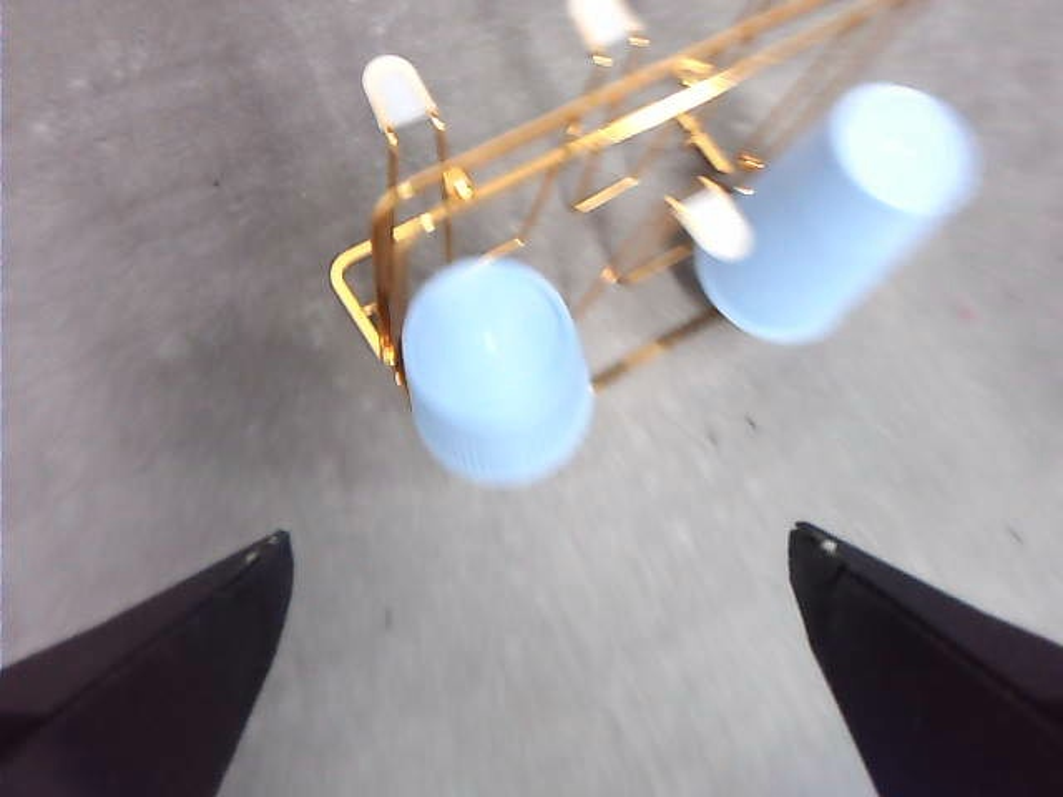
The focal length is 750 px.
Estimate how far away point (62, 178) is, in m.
0.384
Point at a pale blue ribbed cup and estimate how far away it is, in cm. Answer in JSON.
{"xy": [872, 181], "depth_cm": 28.7}
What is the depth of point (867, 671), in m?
0.108
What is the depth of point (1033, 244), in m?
0.481
